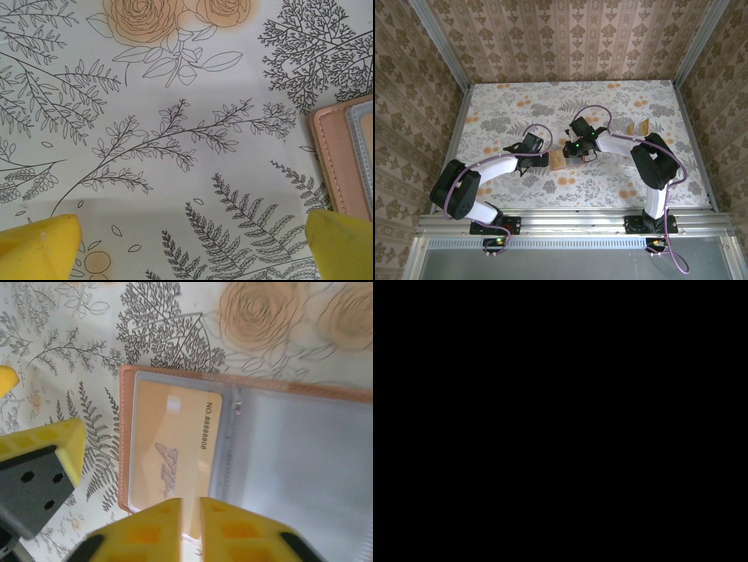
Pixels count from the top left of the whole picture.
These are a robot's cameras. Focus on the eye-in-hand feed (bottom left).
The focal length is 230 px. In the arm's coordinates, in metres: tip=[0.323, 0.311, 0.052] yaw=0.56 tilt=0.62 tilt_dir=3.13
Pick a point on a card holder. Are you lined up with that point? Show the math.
Card holder: at (125, 427)
Going straight down, the gripper lands at: (225, 479)
Gap right in the image ≈ -0.072 m
Gap up in the image ≈ 0.025 m
Image right, in the arm's axes = (cos(yaw), sin(yaw)) = (cos(0.56), sin(0.56)) = (0.847, 0.531)
Image up, in the arm's axes = (-sin(yaw), cos(yaw)) = (-0.531, 0.847)
Move = gap right × image right + gap up × image up = -0.072 × (0.847, 0.531) + 0.025 × (-0.531, 0.847) = (-0.074, -0.017) m
Goal = tip + move = (0.323, 0.311) + (-0.074, -0.017) = (0.249, 0.294) m
Length of the move = √((-0.074)² + (-0.017)²) = 0.076 m
Lined up (within 0.02 m)? 0.076 ≥ 0.02, so no
